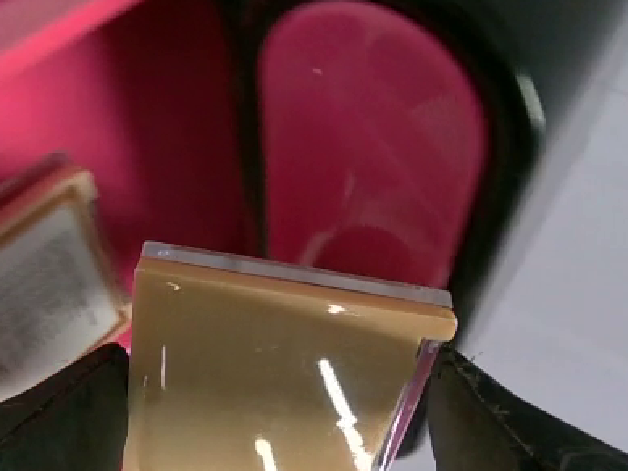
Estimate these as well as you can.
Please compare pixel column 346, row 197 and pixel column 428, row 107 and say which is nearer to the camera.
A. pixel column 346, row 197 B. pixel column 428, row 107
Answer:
B. pixel column 428, row 107
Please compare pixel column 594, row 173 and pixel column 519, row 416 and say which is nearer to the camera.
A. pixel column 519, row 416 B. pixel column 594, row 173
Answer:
A. pixel column 519, row 416
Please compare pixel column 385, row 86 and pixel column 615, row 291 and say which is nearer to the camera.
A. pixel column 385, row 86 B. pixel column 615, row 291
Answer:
A. pixel column 385, row 86
